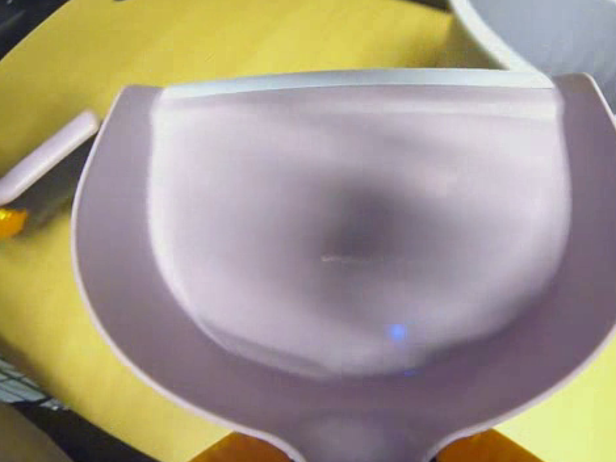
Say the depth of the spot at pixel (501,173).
6.0 inches
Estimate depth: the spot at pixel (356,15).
22.3 inches
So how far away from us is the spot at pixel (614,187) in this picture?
4.9 inches
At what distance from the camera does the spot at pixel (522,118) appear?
5.8 inches
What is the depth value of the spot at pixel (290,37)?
21.8 inches
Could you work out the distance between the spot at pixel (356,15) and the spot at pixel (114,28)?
16.4 inches
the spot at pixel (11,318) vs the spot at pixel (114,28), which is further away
the spot at pixel (114,28)
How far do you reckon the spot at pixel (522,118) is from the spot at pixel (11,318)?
21.7 inches
